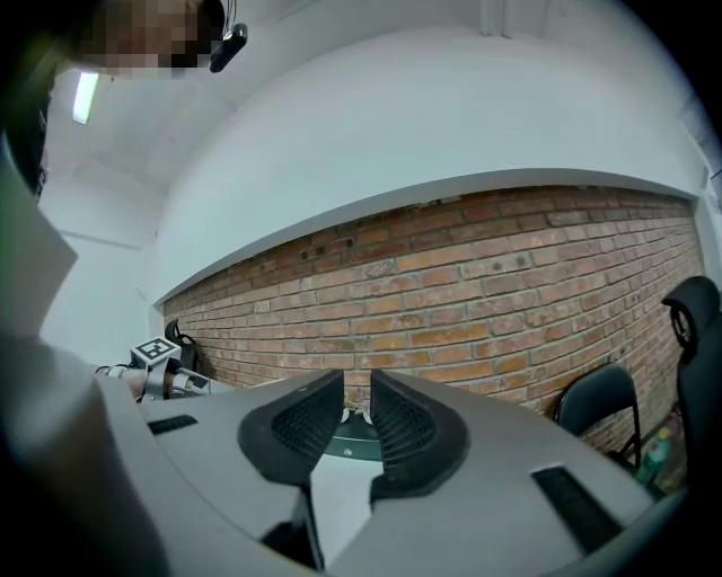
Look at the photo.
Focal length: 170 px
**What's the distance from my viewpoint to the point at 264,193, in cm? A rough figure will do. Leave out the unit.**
56

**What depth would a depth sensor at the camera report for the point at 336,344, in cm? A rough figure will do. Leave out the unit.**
59

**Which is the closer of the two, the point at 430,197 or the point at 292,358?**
point at 430,197

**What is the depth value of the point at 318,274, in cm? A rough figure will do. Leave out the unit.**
64

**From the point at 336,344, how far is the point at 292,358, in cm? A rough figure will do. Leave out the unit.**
22

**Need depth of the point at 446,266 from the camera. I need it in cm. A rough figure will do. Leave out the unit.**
50

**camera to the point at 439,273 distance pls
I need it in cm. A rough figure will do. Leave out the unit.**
50

